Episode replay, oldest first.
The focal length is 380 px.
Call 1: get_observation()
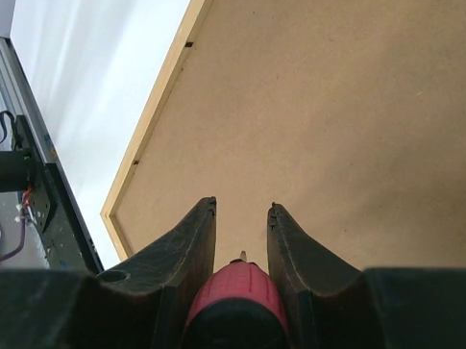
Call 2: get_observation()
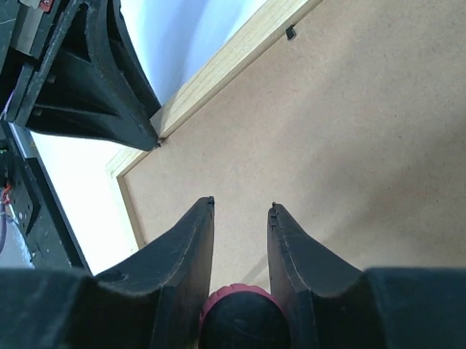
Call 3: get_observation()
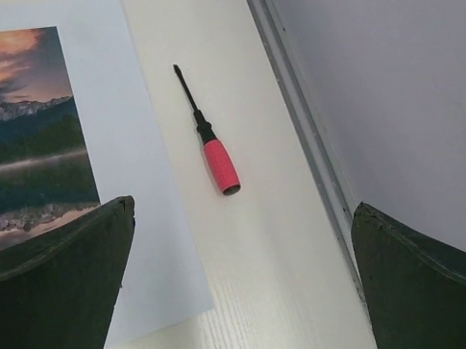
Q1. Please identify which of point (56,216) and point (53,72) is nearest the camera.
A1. Point (56,216).

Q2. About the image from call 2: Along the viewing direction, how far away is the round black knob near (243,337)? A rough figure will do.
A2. 8 cm.

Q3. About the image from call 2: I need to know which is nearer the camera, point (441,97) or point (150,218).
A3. Point (441,97).

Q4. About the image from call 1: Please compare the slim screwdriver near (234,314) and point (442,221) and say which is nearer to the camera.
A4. The slim screwdriver near (234,314).

